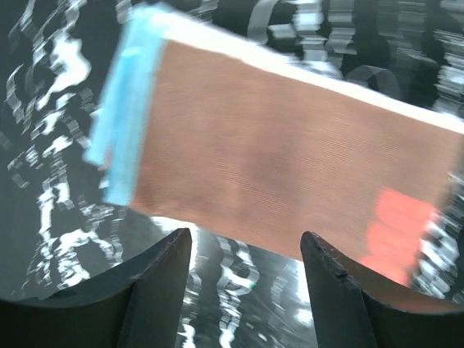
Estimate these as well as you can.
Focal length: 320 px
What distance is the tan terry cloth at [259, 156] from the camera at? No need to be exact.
22cm
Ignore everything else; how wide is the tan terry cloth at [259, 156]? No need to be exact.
12cm
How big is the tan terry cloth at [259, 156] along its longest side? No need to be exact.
21cm
